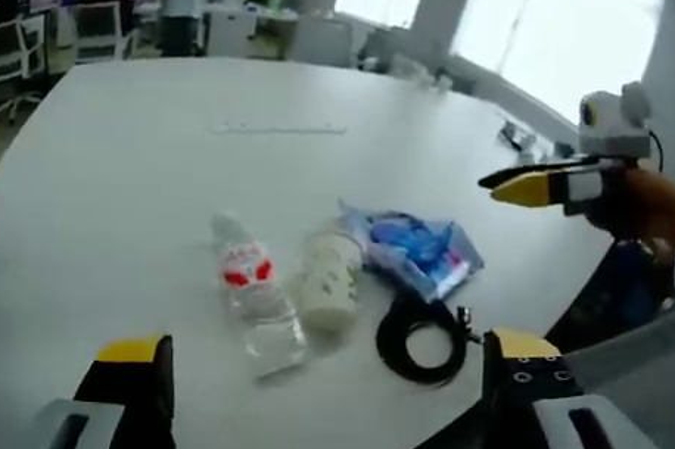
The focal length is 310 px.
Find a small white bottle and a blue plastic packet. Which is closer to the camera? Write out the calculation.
Small white bottle: pixel (266, 314), depth ≈ 25.4 cm
Blue plastic packet: pixel (429, 255), depth ≈ 35.5 cm
Depths: 25.4 < 35.5
Closer to the camera: small white bottle
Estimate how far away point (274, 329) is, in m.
0.253
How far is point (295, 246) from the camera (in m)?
0.383
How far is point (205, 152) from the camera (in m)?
0.502
